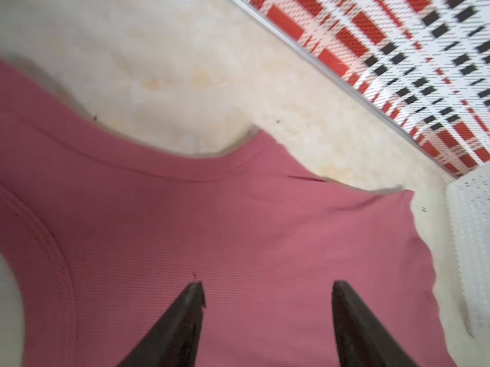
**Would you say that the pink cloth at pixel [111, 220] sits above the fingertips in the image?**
yes

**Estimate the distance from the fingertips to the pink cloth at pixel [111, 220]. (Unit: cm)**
about 11.6 centimeters

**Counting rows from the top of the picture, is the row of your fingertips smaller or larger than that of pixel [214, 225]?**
larger

